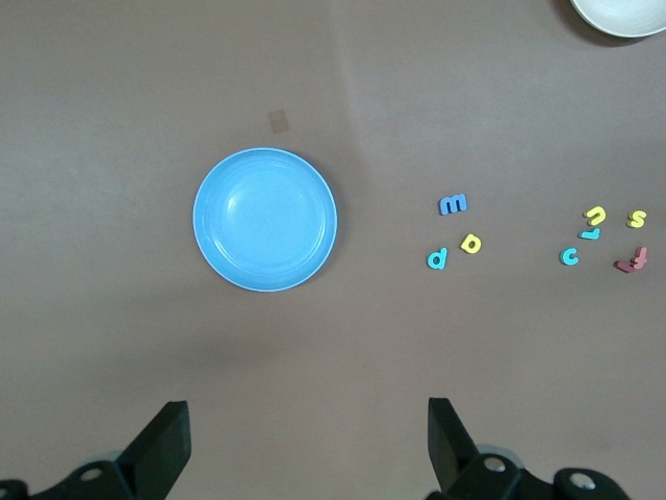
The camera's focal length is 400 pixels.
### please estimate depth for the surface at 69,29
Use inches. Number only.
21.0

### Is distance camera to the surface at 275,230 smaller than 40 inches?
Yes

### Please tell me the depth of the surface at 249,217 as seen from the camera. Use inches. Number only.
22.4

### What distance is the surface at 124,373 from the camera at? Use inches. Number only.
23.9

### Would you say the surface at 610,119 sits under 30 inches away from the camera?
Yes

